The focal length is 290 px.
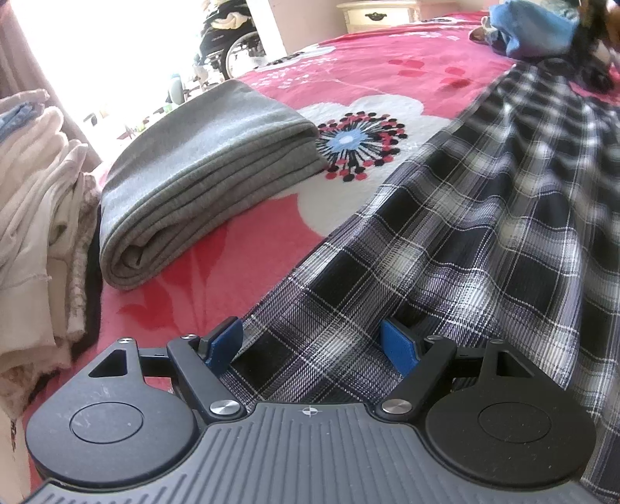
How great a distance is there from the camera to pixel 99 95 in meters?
1.449

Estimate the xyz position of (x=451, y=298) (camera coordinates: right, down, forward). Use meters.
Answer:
(0.074, 0.023, 0.140)

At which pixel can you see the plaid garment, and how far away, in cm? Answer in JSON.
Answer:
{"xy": [445, 240], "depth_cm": 16.5}

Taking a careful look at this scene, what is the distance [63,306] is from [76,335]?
0.031 m

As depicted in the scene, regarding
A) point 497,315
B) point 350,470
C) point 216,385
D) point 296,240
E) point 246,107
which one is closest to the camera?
point 350,470

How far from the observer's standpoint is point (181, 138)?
0.996 feet

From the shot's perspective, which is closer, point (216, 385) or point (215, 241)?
point (216, 385)

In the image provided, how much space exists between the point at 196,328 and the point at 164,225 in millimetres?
93

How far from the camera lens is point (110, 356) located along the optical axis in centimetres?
7.6

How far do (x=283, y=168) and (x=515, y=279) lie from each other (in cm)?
20.3

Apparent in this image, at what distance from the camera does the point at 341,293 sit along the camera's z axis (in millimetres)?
158

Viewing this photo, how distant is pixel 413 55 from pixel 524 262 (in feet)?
1.726

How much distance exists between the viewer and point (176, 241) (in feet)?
0.780

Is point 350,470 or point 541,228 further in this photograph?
point 541,228

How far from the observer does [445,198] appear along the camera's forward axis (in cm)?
18.7

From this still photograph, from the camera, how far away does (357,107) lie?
0.331 meters

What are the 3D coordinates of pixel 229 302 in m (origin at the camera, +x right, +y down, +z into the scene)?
(-0.057, 0.033, 0.196)

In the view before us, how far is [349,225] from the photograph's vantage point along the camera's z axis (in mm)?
193
